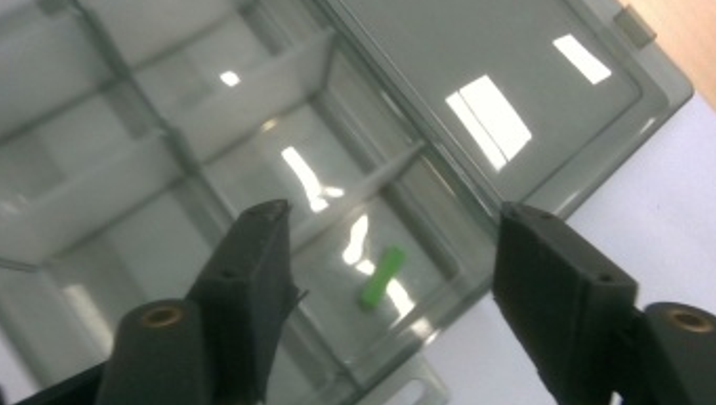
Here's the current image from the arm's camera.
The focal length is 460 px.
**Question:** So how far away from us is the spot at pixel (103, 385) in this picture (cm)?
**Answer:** The camera is 5.1 cm from the spot at pixel (103, 385).

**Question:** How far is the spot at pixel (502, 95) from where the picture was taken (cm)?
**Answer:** 19.9 cm from the camera.

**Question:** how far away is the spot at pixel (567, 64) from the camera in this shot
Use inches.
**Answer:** 8.2 in from the camera.

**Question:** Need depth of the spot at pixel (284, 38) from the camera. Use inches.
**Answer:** Looks like 7.5 in.

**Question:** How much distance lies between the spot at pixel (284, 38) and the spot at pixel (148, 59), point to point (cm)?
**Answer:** It comes to 5.4 cm.

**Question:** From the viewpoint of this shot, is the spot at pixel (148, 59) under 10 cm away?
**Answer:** nope

